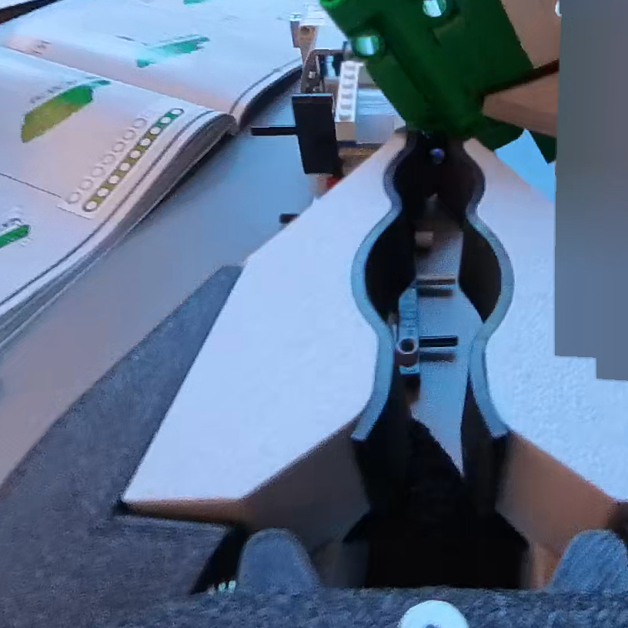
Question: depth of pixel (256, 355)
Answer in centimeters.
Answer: Maybe 8.6 centimeters.

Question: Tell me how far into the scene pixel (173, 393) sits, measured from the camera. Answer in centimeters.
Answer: I'd estimate 8.3 centimeters.

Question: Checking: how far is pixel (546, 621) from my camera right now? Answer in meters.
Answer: I'd say 0.053 meters.

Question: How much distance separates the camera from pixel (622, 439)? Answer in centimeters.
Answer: 6.8 centimeters, roughly.

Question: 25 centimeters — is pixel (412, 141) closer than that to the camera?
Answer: Yep

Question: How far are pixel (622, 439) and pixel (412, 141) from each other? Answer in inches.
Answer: About 3.0 inches apart.

